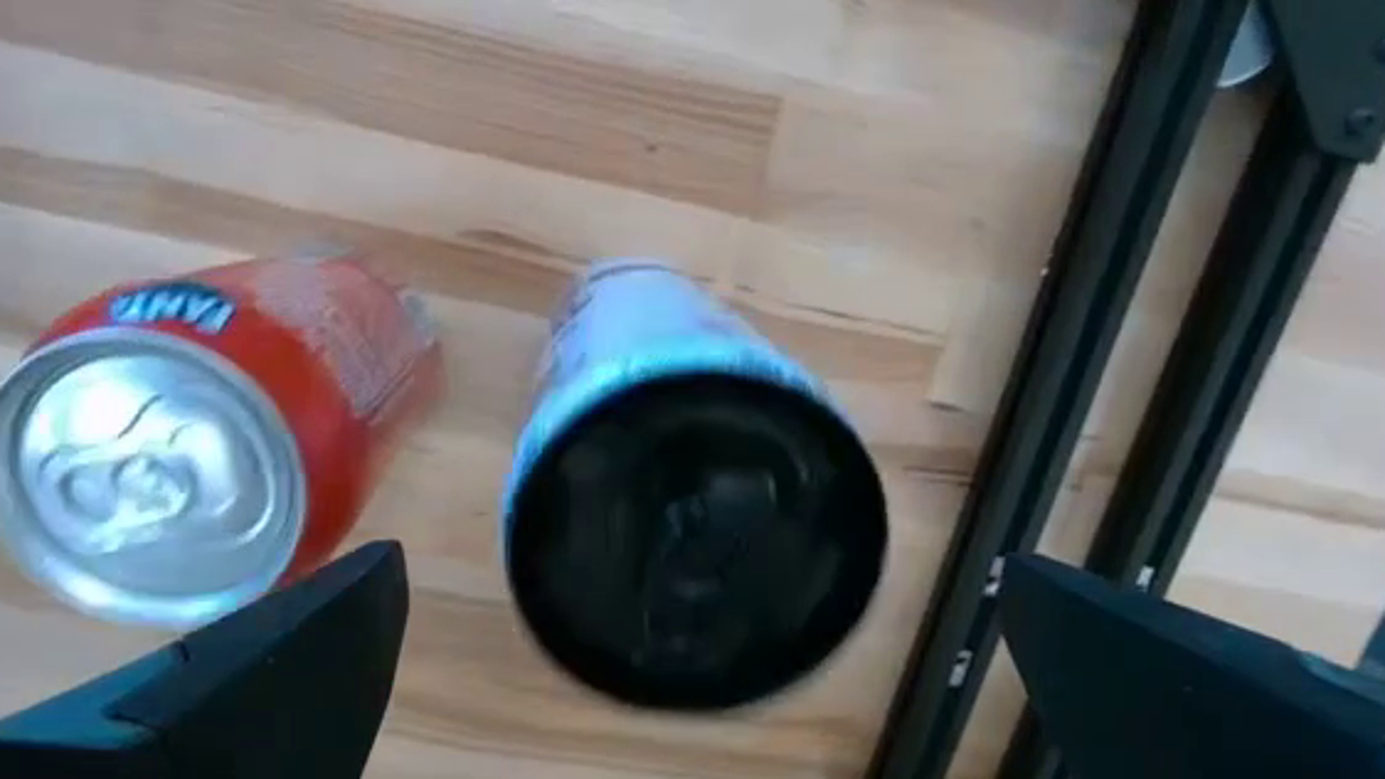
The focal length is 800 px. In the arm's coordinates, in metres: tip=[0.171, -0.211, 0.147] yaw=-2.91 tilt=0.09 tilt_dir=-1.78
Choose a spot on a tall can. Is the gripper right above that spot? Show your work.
Tall can: pixel (693, 538)
Going straight down, the gripper lands at: (716, 566)
Gap right in the picture ≈ -0.003 m
Gap up in the picture ≈ 0.004 m
Picture right, in the arm's axes = (cos(yaw), sin(yaw)) = (cos(-2.91), sin(-2.91)) = (-0.973, -0.230)
Picture up, in the arm's axes = (-sin(yaw), cos(yaw)) = (0.230, -0.973)
Move = gap right × picture right + gap up × picture up = -0.003 × (-0.973, -0.230) + 0.004 × (0.230, -0.973) = (0.004, -0.003) m
New position = tip + move = (0.171, -0.211) + (0.004, -0.003) = (0.175, -0.214) m
Length of the move = √(0.004² + (-0.003)²) = 0.005 m
Lined up (within 0.02 m)? 0.005 < 0.02, so yes
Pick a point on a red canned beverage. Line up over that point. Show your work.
Red canned beverage: pixel (205, 403)
Going straight down, the gripper lands at: (716, 566)
Gap right in the picture ≈ -0.083 m
Gap up in the picture ≈ 0.018 m
Picture right, in the arm's axes = (cos(yaw), sin(yaw)) = (cos(-2.91), sin(-2.91)) = (-0.973, -0.230)
Picture up, in the arm's axes = (-sin(yaw), cos(yaw)) = (0.230, -0.973)
Move = gap right × picture right + gap up × picture up = -0.083 × (-0.973, -0.230) + 0.018 × (0.230, -0.973) = (0.085, 0.002) m
New position = tip + move = (0.171, -0.211) + (0.085, 0.002) = (0.256, -0.209) m
Length of the move = √(0.085² + 0.002²) = 0.085 m
Lined up before the move (within 0.02 m)? 0.085 ≥ 0.02, so no
